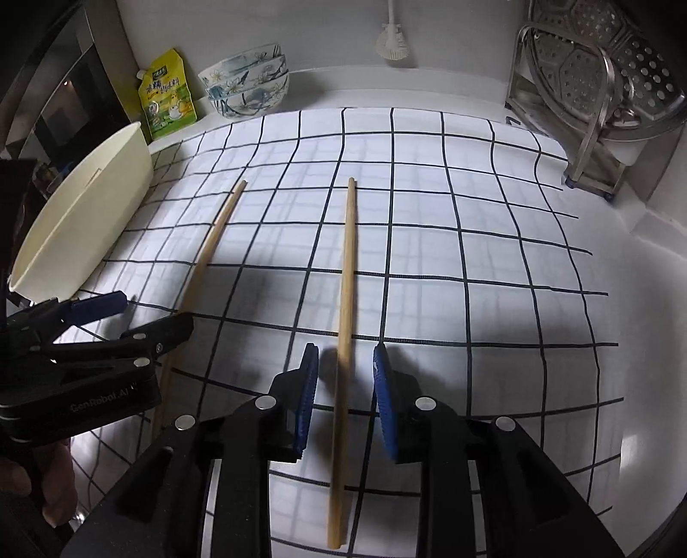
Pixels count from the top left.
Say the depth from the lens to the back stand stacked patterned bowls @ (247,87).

23.1cm

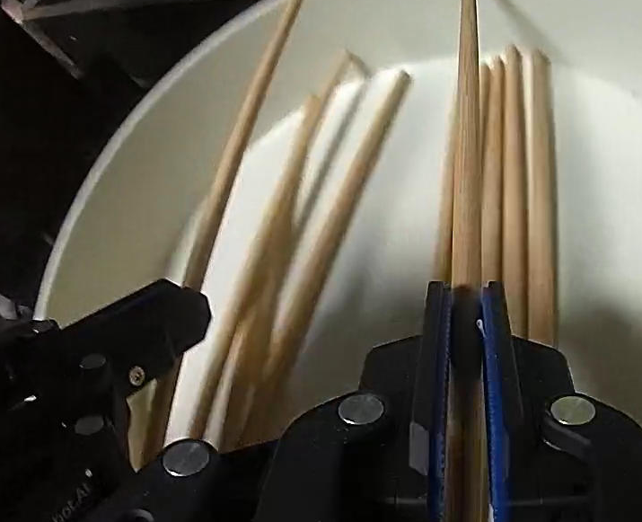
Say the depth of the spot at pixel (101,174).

24.3cm

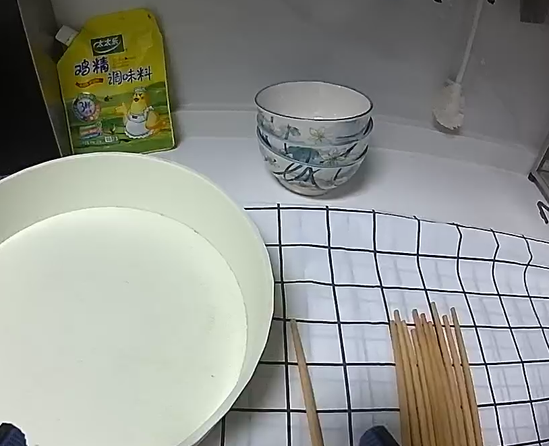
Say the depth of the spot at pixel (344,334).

33.2cm

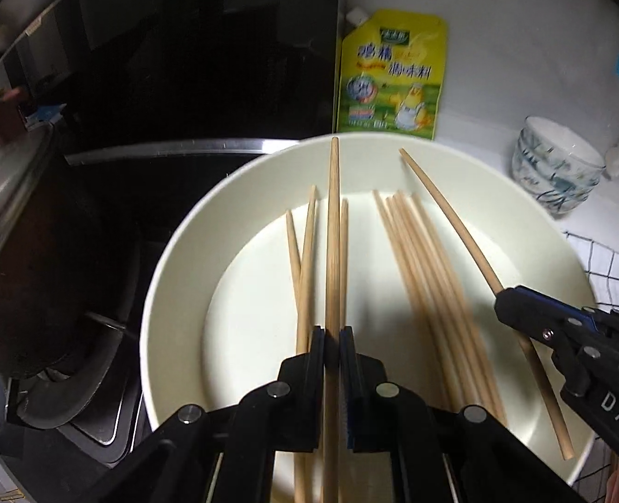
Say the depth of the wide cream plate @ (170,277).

15.0cm

